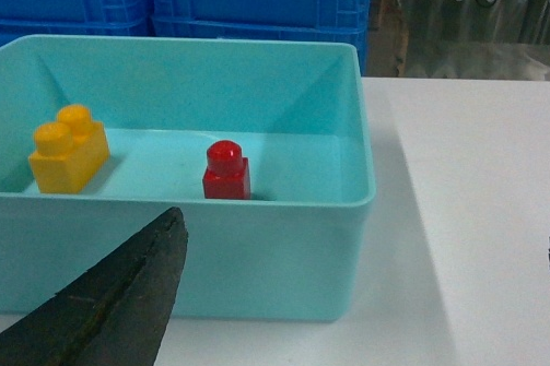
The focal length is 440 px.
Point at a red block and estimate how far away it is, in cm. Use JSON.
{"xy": [227, 170], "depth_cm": 31.7}
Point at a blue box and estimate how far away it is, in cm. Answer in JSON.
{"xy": [300, 261], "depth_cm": 22.9}
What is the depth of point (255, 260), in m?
0.229
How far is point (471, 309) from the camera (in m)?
0.280
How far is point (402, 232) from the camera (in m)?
0.342
